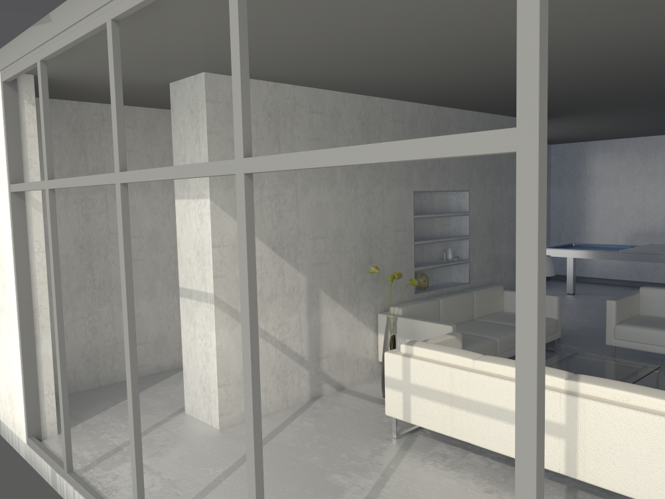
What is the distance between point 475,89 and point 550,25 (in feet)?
6.08

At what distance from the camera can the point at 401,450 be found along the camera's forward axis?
12.4ft

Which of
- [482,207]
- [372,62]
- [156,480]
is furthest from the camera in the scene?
[482,207]

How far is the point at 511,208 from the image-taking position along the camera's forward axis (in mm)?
6790

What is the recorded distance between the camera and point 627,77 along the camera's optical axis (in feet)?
14.9

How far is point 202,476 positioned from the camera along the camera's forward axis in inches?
138

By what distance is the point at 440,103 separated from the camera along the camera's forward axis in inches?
220

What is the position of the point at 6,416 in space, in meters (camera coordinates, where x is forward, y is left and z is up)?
(4.35, 2.40, -1.23)

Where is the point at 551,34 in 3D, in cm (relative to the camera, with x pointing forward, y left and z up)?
(325, -121, 119)

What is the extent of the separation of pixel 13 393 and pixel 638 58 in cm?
485

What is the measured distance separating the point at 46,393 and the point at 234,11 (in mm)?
3293

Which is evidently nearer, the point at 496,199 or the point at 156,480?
the point at 156,480

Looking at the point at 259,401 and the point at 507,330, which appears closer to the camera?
the point at 259,401

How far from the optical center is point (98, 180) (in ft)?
9.17

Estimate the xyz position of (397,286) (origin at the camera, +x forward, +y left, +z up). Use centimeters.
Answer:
(548, -61, -34)

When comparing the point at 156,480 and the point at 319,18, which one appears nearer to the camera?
the point at 319,18

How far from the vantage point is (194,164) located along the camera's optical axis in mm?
2146

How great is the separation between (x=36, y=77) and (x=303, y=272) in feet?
7.70

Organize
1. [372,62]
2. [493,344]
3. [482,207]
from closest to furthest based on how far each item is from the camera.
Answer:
[372,62] < [493,344] < [482,207]

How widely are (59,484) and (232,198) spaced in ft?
6.94

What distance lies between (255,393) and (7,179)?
2813mm

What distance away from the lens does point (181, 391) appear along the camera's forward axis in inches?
200

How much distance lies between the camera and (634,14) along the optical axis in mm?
2919
